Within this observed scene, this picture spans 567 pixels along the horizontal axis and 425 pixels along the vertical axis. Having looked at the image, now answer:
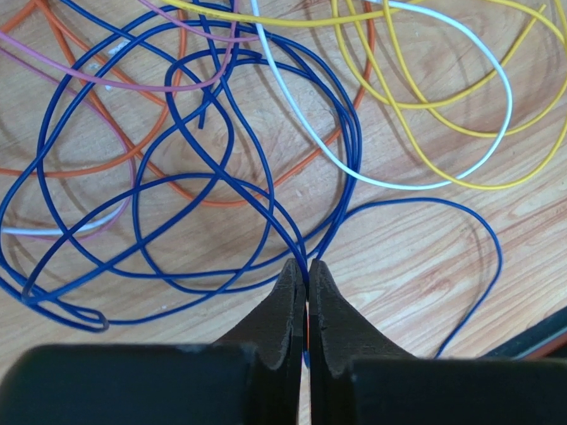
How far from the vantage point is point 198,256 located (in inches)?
6.68

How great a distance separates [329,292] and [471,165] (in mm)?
113

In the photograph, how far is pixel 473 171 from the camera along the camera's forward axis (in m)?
0.184

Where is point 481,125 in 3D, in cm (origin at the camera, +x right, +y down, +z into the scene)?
(8.8, -3.9, 17.8)

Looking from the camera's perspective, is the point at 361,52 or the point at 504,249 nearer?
the point at 361,52

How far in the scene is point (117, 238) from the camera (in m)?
0.161

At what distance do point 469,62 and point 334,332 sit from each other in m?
0.140

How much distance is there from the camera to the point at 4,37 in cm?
13.0

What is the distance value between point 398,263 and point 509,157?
0.072 meters

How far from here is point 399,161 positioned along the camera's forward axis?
0.575 feet

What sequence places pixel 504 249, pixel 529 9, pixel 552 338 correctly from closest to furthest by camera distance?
pixel 529 9 → pixel 504 249 → pixel 552 338

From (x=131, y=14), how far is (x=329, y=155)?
84 millimetres

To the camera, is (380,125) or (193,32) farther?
(380,125)

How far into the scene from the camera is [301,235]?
0.175 m

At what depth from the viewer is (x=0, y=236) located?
0.150 meters

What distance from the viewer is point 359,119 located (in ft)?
0.544

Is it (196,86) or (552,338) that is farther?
(552,338)

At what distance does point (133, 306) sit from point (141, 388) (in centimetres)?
15.0

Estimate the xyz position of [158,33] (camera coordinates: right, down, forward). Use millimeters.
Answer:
(-42, -61, 143)

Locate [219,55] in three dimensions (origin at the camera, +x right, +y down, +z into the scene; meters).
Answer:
(-0.023, -0.056, 0.149)

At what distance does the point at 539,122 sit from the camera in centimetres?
18.4

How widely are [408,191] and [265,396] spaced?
0.501 ft

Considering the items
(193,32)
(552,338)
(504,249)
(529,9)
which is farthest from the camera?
(552,338)
